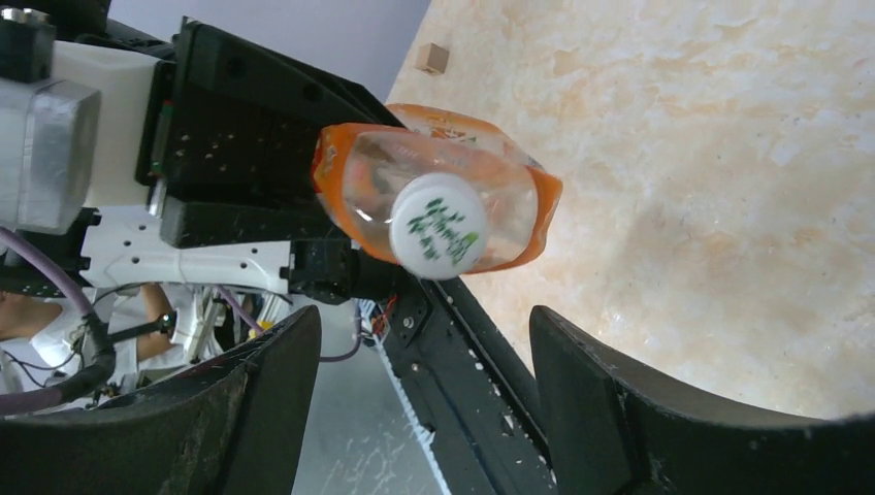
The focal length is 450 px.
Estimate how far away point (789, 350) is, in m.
0.257
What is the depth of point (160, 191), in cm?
17.8
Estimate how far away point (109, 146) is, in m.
0.161
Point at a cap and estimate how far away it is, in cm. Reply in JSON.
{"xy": [439, 229], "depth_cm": 12.9}
